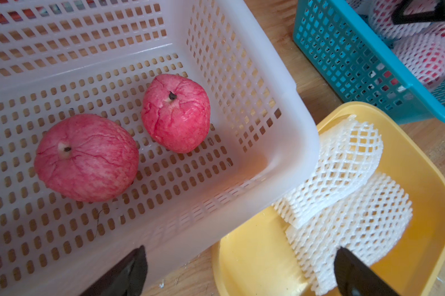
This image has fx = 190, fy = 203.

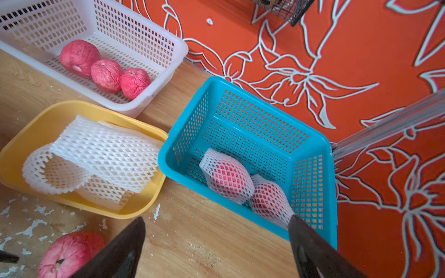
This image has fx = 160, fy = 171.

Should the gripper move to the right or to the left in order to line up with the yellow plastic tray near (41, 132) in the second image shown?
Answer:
Left
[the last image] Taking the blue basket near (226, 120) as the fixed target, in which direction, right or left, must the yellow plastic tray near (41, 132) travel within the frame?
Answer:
Right
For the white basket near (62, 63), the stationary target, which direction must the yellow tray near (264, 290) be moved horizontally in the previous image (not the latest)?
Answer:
Left
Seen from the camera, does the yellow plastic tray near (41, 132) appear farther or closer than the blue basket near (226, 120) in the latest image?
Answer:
Closer
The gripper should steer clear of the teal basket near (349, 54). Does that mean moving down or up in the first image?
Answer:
Down
